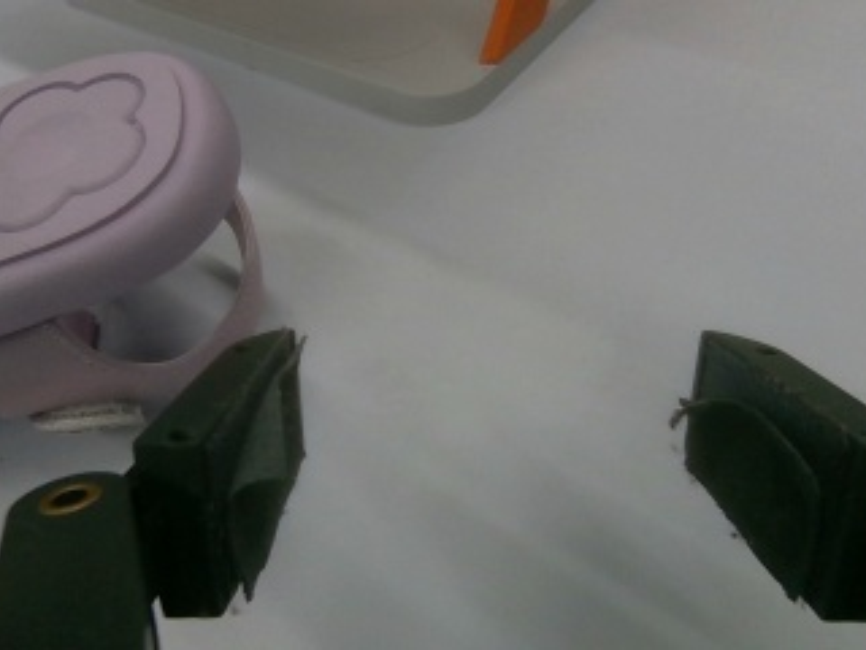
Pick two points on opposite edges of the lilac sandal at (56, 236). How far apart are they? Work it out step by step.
True span ≈ 6.7 cm
Edge pixels: (44, 74), (70, 403)
Span in pixels = √((70 - 44)² + (403 - 74)²) = 330 px
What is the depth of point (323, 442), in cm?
14.2
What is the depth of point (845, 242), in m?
0.17
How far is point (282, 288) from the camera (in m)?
0.17
